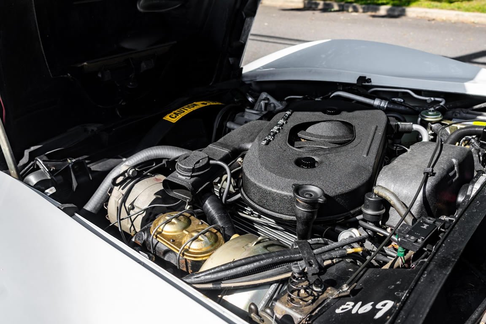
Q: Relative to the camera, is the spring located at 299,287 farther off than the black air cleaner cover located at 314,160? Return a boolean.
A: false
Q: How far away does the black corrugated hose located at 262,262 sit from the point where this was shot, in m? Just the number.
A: 1.520
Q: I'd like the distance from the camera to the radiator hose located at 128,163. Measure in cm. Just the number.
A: 189.1
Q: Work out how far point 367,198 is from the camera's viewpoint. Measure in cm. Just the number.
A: 168.4
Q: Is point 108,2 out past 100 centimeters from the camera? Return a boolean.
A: true
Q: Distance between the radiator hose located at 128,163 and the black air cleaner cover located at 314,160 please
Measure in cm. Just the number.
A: 52.2
